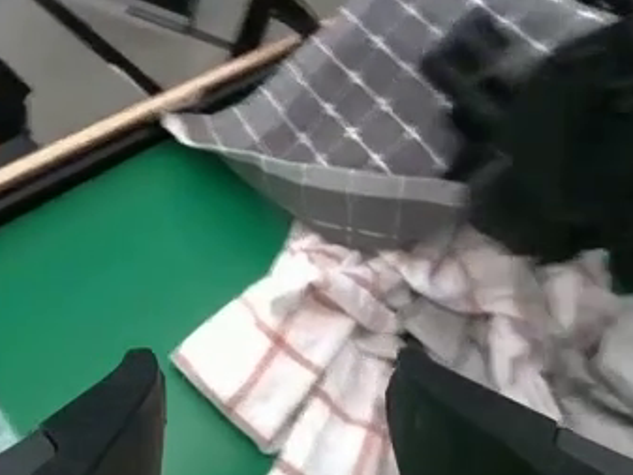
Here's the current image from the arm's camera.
> When you look at this photo, can you tell me which of the two, pixel 186,196 or pixel 12,314, is positioned farther away from the camera that took it? Tell me briefly.
Pixel 186,196 is further away.
> What distance is pixel 260,346 from the camera at? Tell me briefly.
Close to 0.378 m.
> Pixel 186,196 to pixel 260,346, how far? Tell me briefly.
About 0.168 m.
> Estimate depth: pixel 154,153. Tell me briefly.
The camera is 0.508 m from pixel 154,153.
